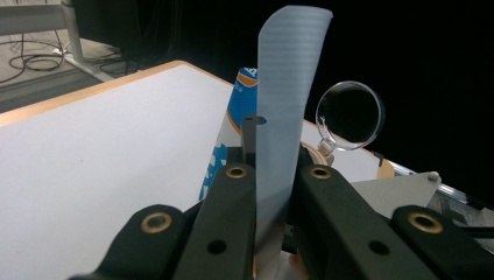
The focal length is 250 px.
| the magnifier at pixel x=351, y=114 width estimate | 7.9 centimeters |
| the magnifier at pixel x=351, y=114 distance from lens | 29.5 centimeters |
